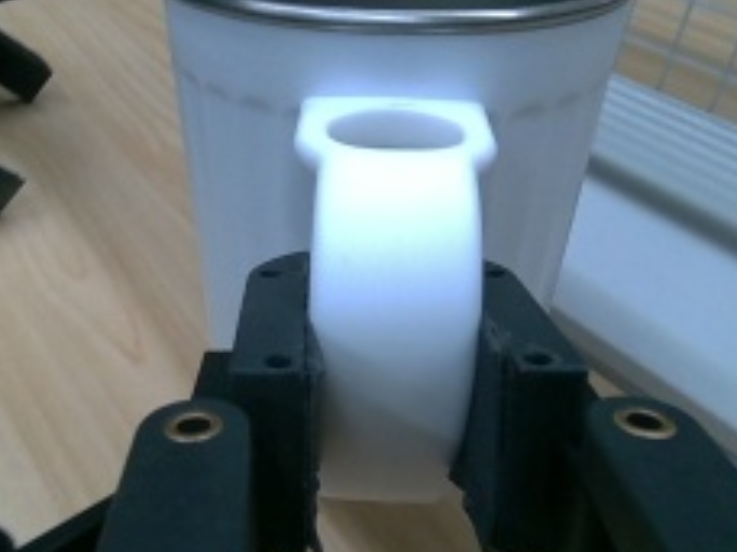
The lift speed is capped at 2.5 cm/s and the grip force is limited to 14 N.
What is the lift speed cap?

The lift speed cap is 2.5 cm/s.

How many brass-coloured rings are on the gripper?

There are two brass-coloured rings, one on each side.

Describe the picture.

A black two-fingered gripper is around a white handle-like part in front of a white, metal-rimmed container on a wood-grain surface.

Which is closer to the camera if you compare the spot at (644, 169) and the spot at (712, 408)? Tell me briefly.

The spot at (712, 408), I think.

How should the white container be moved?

Hold it firmly by its handle and keep it upright while moving it slowly.

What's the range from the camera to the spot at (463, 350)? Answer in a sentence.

Its depth is about 3 inches.

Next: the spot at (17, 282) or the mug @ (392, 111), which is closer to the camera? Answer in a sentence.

The mug @ (392, 111) is closer.

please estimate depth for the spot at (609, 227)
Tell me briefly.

Around 10 inches.

